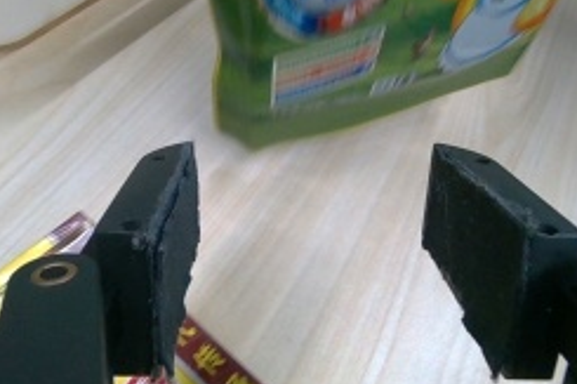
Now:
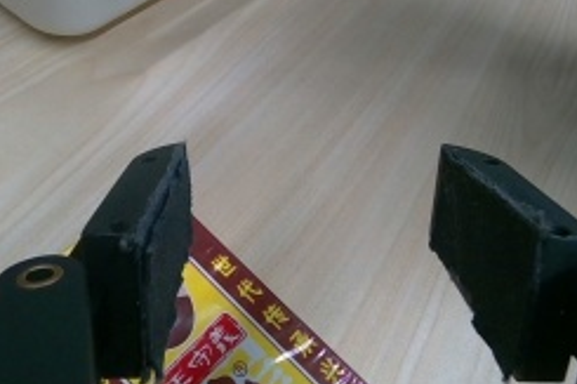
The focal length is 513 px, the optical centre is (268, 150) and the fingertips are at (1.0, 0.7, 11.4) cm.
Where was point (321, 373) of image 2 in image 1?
out of view
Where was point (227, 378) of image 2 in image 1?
out of view
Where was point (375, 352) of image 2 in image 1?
out of view
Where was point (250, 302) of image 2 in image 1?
[181, 345]
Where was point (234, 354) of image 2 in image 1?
out of view
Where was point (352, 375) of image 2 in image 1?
out of view
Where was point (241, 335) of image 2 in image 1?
out of view
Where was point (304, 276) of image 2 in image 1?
[248, 304]
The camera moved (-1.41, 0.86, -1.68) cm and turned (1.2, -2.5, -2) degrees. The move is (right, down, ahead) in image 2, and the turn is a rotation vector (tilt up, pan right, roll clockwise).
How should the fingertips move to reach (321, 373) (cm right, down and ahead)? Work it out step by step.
In image 1: out of view, so can't triangulate
Estimated depth ≈ 14.4 cm
Right of the camera = (x − centre x) × depth ÷ focal length = (321 − 268) × 14.4 ÷ 513 = 1.5 cm
Down from the camera = (y − centre y) × depth ÷ focal length = (373 − 150) × 14.4 ÷ 513 = 6.3 cm
From the fingertips = (right, down, depth) − fingertips = (1.5, 6.3, 14.4) − (1.0, 0.7, 11.4) = (0.5, 5.6, 3.0) cm
Between the fingers? no
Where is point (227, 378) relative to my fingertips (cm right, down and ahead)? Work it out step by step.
In image 1: out of view, so can't triangulate
Estimated depth ≈ 13.8 cm
Right of the camera = (x − centre x) × depth ÷ focal length = (227 − 268) × 13.8 ÷ 513 = -1.1 cm
Down from the camera = (y − centre y) × depth ÷ focal length = (378 − 150) × 13.8 ÷ 513 = 6.1 cm
From the fingertips = (right, down, depth) − fingertips = (-1.1, 6.1, 13.8) − (1.0, 0.7, 11.4) = (-2.1, 5.4, 2.4) cm
Between the fingers? no
